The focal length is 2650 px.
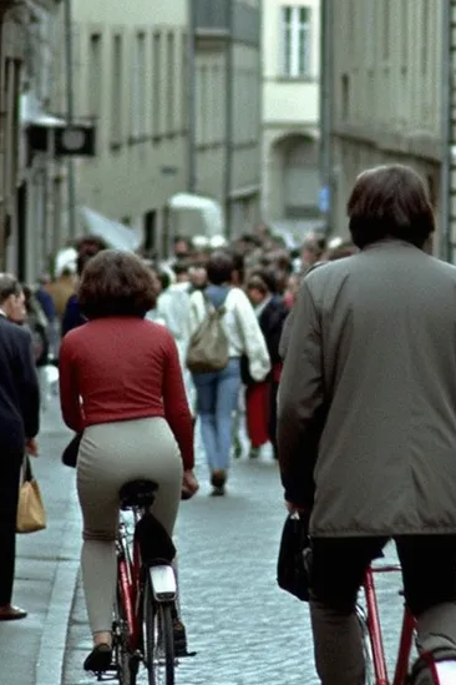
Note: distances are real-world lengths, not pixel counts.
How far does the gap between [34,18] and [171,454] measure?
22546 mm

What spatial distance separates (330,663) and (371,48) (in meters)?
39.4

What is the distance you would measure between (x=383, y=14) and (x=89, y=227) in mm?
6037

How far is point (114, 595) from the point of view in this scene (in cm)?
930

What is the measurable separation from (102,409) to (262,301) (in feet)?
42.5

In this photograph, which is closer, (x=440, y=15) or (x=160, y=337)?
(x=160, y=337)

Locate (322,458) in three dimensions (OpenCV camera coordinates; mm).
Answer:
(243, 300, 6848)

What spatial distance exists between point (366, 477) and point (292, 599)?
605 cm

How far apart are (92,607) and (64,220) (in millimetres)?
33368

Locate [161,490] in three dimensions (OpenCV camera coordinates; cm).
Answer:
(-23, 50, 898)

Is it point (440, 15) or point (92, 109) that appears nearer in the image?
point (440, 15)

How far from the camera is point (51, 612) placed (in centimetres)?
1201

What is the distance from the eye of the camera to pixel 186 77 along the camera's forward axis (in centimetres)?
6212

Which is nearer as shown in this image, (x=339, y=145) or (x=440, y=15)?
(x=440, y=15)

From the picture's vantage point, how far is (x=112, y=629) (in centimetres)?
933

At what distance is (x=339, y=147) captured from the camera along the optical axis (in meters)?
54.1

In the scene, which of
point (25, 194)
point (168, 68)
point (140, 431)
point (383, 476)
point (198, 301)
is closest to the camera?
point (383, 476)

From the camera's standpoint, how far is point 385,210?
697 cm

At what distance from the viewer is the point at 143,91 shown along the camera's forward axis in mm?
54308

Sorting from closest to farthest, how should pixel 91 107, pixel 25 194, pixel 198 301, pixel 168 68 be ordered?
pixel 198 301 → pixel 25 194 → pixel 91 107 → pixel 168 68

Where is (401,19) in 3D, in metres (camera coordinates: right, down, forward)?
(2.68, -4.98, 40.85)

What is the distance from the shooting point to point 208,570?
13929 millimetres

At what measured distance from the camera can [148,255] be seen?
40.6 metres
